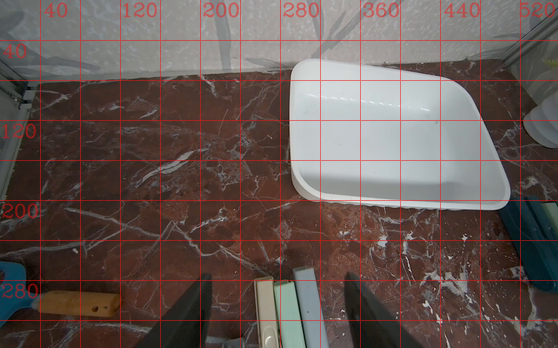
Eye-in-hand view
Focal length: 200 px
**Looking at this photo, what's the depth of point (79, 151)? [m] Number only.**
0.314

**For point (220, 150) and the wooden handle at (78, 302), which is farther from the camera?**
point (220, 150)

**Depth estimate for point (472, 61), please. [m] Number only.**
0.541

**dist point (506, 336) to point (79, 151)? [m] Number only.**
0.712

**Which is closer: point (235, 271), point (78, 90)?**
point (235, 271)

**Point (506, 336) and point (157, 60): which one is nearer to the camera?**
point (506, 336)

